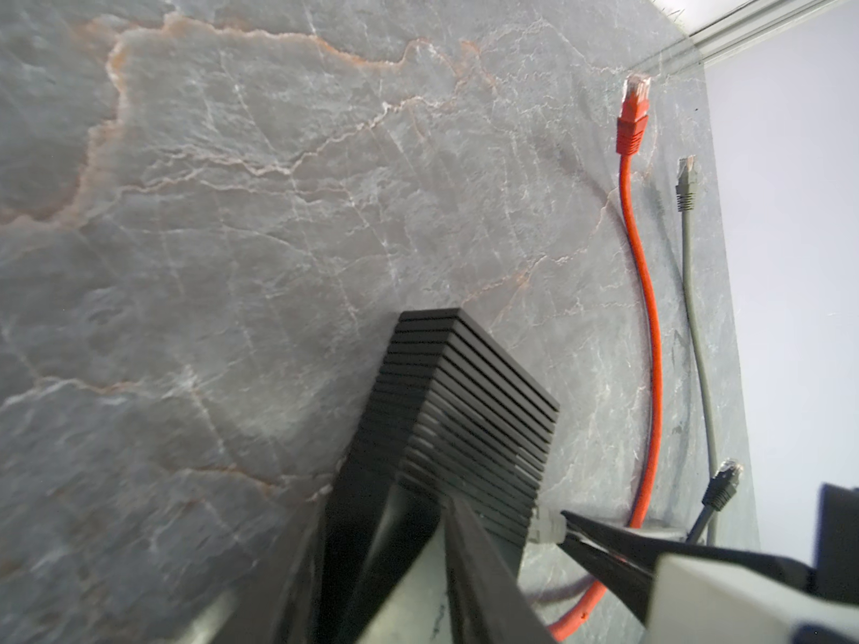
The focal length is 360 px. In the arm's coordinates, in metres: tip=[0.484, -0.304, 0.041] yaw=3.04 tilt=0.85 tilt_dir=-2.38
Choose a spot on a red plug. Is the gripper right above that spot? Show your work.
Red plug: pixel (635, 103)
Where the gripper would land: (375, 526)
Offset right in the image: about 0.178 m
Offset up in the image: about 0.181 m
Image right, in the arm's axes = (cos(yaw), sin(yaw)) = (cos(3.04), sin(3.04)) = (-0.995, 0.101)
Image up, in the arm's axes = (-sin(yaw), cos(yaw)) = (-0.101, -0.995)
Move = offset right * image right + offset up * image up = 0.178 * (-0.995, 0.101) + 0.181 * (-0.101, -0.995) = (-0.195, -0.162) m
New position = tip + move = (0.484, -0.304) + (-0.195, -0.162) = (0.289, -0.466) m
Length of the move = sqrt((-0.195)^2 + (-0.162)^2) = 0.254 m
Lined up (within 0.02 m)? 0.254 >= 0.02, so no
